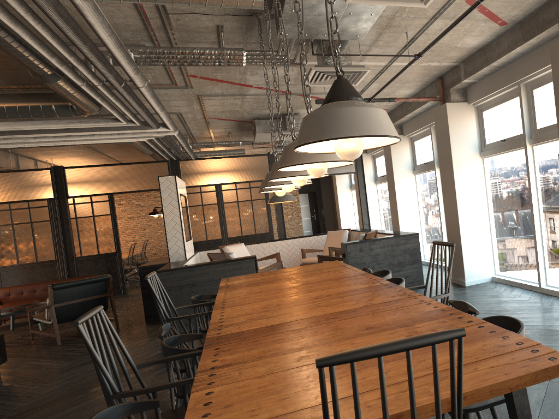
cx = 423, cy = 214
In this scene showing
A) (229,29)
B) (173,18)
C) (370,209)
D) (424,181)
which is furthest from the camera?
(370,209)

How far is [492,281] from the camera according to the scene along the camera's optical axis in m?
6.75

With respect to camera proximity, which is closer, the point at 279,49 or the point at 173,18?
the point at 173,18

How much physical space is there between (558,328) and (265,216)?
8657mm

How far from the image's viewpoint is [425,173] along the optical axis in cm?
889

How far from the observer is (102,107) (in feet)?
20.7

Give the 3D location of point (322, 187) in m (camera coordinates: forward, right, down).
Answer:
(16.92, -3.77, -0.99)

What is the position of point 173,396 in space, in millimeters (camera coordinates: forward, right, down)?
(2210, -1215, 890)

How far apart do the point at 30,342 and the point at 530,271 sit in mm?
6868

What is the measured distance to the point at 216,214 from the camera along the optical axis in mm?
10710

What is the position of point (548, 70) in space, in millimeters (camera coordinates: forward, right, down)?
(5091, 1394, -1615)

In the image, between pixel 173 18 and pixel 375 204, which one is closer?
pixel 173 18

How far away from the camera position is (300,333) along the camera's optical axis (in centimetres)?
211

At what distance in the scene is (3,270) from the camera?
9.19 m

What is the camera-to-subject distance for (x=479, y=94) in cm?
636

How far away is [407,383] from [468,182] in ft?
17.7

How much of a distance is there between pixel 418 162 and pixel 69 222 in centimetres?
682

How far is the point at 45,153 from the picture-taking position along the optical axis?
29.9ft

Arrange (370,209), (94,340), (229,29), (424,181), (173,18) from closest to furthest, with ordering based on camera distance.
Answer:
(94,340)
(173,18)
(229,29)
(424,181)
(370,209)

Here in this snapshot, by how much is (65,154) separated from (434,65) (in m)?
8.31

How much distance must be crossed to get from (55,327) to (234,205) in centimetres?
528

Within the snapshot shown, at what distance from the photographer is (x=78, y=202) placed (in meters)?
9.69

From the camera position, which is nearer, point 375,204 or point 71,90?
point 71,90
